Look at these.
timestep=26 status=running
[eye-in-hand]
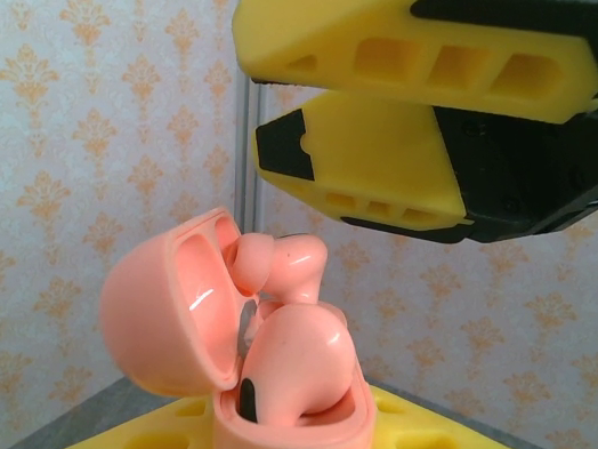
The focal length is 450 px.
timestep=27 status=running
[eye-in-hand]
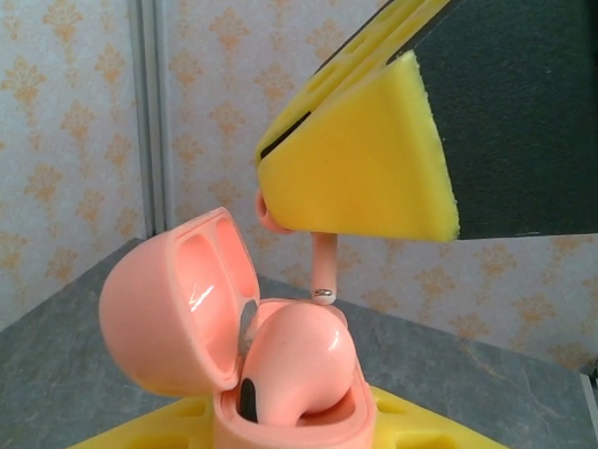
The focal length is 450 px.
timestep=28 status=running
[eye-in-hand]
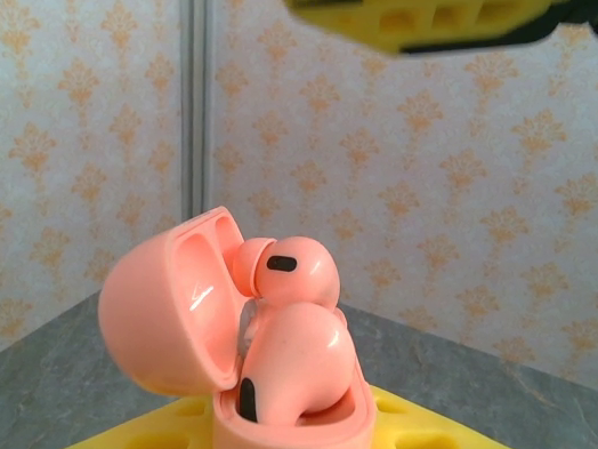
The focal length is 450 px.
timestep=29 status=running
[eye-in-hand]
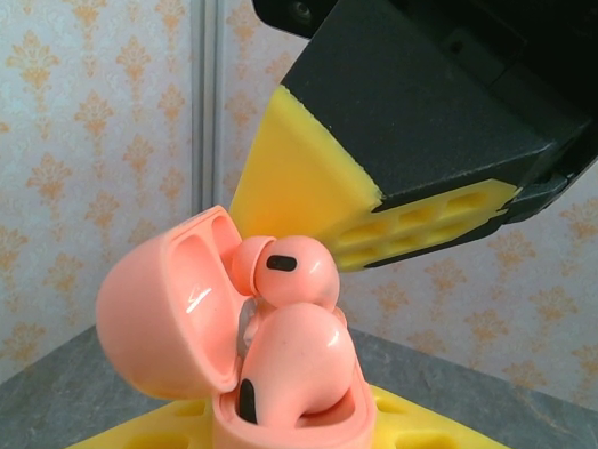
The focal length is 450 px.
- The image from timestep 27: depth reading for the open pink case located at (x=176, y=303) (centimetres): 5
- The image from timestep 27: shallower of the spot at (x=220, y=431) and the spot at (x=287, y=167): spot at (x=220, y=431)
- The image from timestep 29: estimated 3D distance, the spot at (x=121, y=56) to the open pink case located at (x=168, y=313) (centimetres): 58
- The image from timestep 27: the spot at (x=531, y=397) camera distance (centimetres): 55
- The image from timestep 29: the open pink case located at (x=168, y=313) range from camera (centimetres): 6
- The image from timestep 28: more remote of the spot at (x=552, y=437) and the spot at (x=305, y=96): spot at (x=305, y=96)
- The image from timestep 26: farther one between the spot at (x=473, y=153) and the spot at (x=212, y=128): spot at (x=212, y=128)
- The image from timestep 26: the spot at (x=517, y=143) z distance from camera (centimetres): 13
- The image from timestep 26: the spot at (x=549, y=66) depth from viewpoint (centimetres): 7
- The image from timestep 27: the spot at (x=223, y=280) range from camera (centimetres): 7
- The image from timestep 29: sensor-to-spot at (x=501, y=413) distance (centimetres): 54
